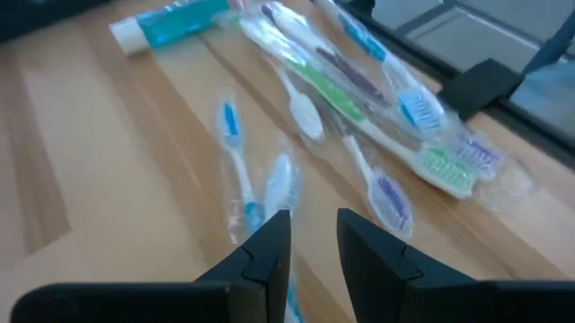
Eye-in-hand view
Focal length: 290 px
If we keep only the pixel columns to the left of the toothbrush located at 386,196's center, is the small blue bottle located at 150,30's center kept?
Answer: yes
If the wrist rolled 180 degrees so the camera is upside down, would the toothbrush located at 386,196 show up to the right or left of the white cap located at 127,30?
Answer: left
Suppose a robot drags the small blue bottle located at 150,30 a little to the left. Relative to the image, is that away from the centre or toward the centre?
Answer: away from the centre
Suppose another picture is butted against this photo's right edge. Is the white cap located at 127,30 nearer that shared border than the opposite edge?
Answer: no
